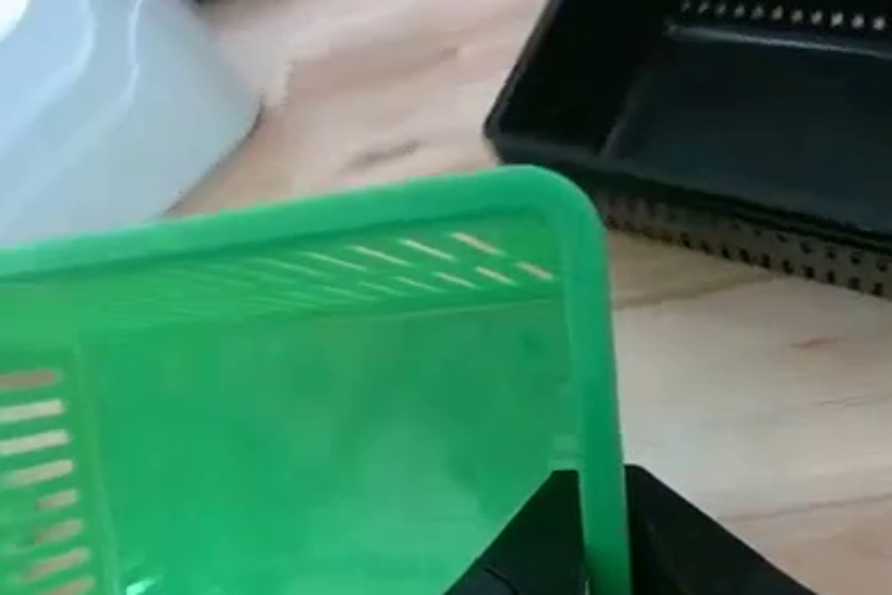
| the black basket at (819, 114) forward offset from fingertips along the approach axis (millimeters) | 195 |
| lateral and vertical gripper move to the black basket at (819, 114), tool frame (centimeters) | 10.0 to the right, then 4.9 up |
